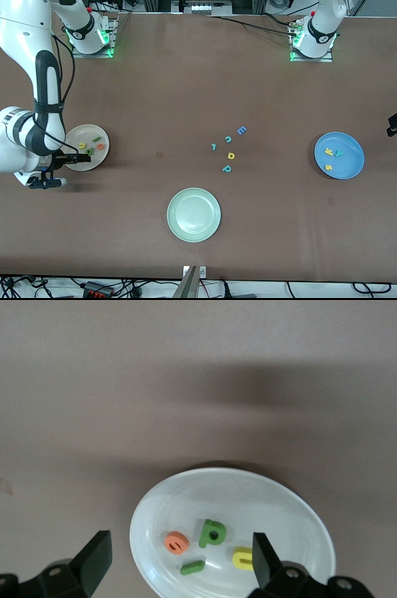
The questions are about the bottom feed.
<question>Robot self-check: advance 100 millimetres in gripper direction; still short of the beige plate @ [248, 495]? Return JSON.</question>
<answer>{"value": false}</answer>
<question>Shift needed to aim at the beige plate @ [248, 495], excluding any forward motion (mm)? A rough figure will do. Return JSON. Count right and down as positive.</question>
<answer>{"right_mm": 57, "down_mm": -9}</answer>
